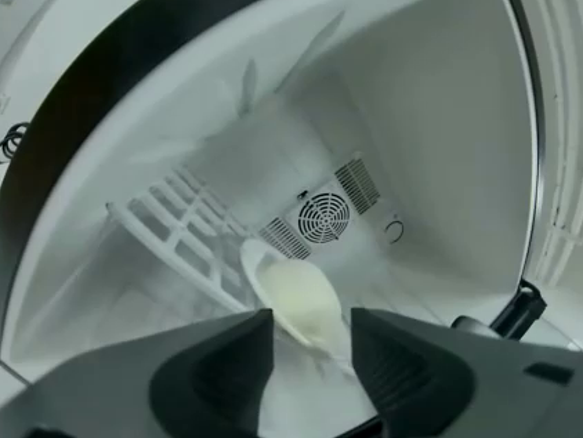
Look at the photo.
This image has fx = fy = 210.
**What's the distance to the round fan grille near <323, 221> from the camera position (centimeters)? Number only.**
29.9

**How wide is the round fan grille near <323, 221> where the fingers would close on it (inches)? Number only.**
3.2

